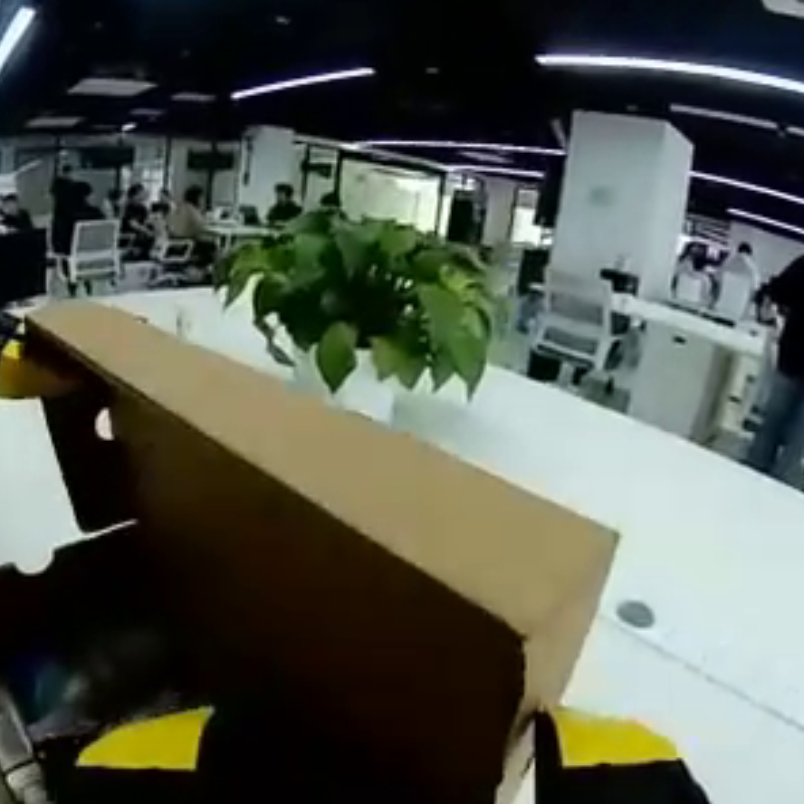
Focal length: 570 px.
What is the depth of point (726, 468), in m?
0.839
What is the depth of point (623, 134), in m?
4.491
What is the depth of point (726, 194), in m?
4.947
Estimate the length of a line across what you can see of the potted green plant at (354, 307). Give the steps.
True span ≈ 35.2 cm
Opposite edges: (222, 263), (488, 352)
Span in the image = sqrt((488 - 222)^2 + (352 - 263)^2) = 280 px
